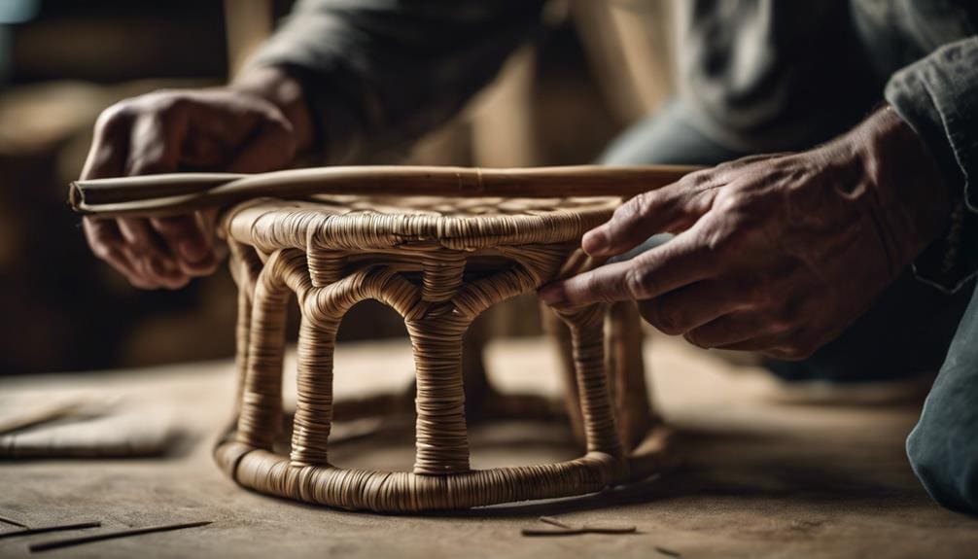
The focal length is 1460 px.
The distance between the lens and the bamboo pole is 67.6 cm.
The estimated depth of the stool leg at pixel [265, 366] from the camera is 71.8 cm.
The range from the camera to the woven stool top is 62.4 cm.
From where the picture was taken, the thin wood splinter at pixel [112, 536] is about 64.0 cm away.
As far as I can tell, the spot at pixel [549, 196] is 69.9 cm from the camera.
The estimated depth of the spot at pixel [948, 407] from the camera is 64.3 cm.
Looking through the camera, the spot at pixel [176, 116] is about 75.7 cm away.
In this image, the depth of the spot at pixel [756, 116] is roughly 90.4 cm.
